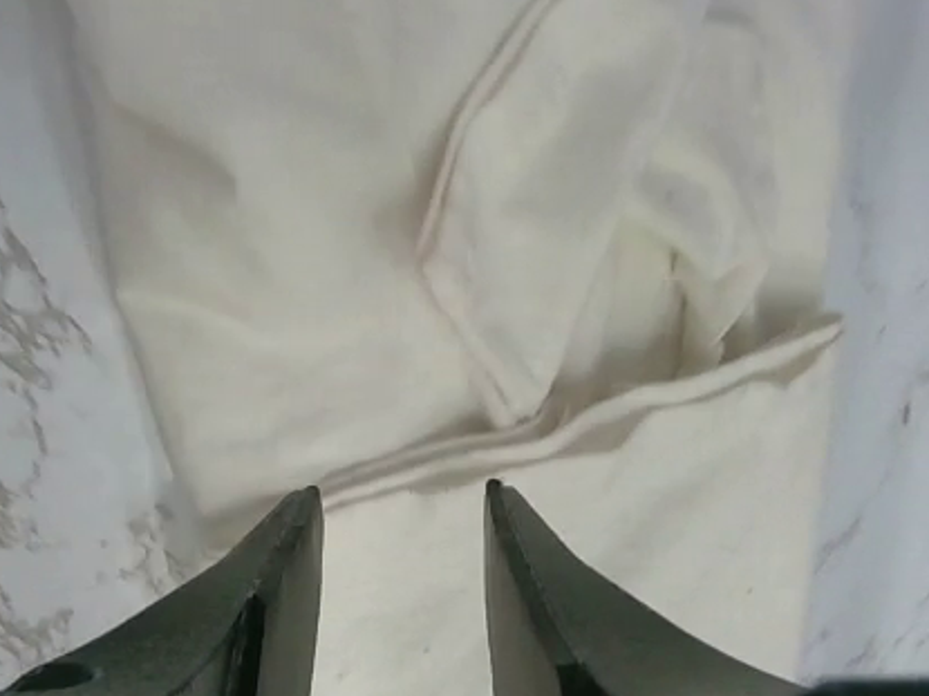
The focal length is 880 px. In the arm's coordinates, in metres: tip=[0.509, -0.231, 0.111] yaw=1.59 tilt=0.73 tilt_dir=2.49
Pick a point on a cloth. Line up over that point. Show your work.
Cloth: pixel (468, 130)
Spot straight below the gripper: (215, 351)
Offset right in the image ≈ 0.067 m
Offset up in the image ≈ 0.056 m
Image right, in the arm's axes = (cos(yaw), sin(yaw)) = (cos(1.59), sin(1.59)) = (-0.019, 1.000)
Image up, in the arm's axes = (-sin(yaw), cos(yaw)) = (-1.000, -0.019)
Move = offset right × image right + offset up × image up = 0.067 × (-0.019, 1.000) + 0.056 × (-1.000, -0.019) = (-0.057, 0.066) m
Goal = tip + move = (0.509, -0.231) + (-0.057, 0.066) = (0.452, -0.165) m
Distance to move = √((-0.057)² + 0.066²) = 0.087 m
Lined up to begin with (within 0.02 m)? 0.087 ≥ 0.02, so no
